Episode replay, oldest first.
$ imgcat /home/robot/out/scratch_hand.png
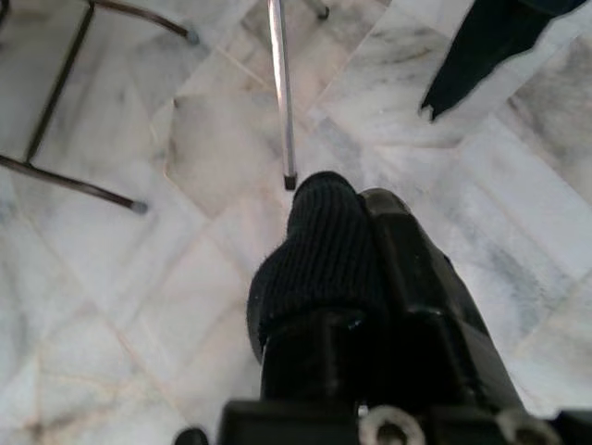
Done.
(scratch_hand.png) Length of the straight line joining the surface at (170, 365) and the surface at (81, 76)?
Close to 744 millimeters.
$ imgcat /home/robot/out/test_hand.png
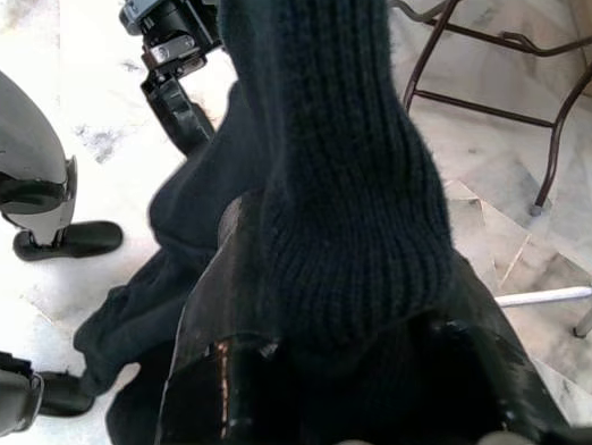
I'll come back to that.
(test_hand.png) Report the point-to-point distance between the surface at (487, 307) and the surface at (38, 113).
Estimated: 457 millimeters.
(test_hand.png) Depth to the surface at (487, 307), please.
The camera is 73 millimeters from the surface at (487, 307).
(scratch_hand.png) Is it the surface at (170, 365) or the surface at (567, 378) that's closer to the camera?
It looks like the surface at (567, 378) is nearer.
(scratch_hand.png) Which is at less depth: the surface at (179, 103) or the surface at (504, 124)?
Pretty sure it's the surface at (504, 124).
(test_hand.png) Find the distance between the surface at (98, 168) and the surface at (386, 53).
Around 976 millimeters.
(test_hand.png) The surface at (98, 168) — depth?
Roughly 942 millimeters from the viewpoint.
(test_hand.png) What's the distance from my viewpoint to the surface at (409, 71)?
Around 1254 millimeters.
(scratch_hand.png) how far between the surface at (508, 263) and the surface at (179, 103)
I'd say 754 millimeters.
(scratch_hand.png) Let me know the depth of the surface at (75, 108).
Maybe 905 millimeters.
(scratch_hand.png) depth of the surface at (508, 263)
It's about 639 millimeters away.
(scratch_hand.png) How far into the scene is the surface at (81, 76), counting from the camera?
About 935 millimeters.
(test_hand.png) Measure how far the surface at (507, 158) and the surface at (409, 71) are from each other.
Close to 350 millimeters.
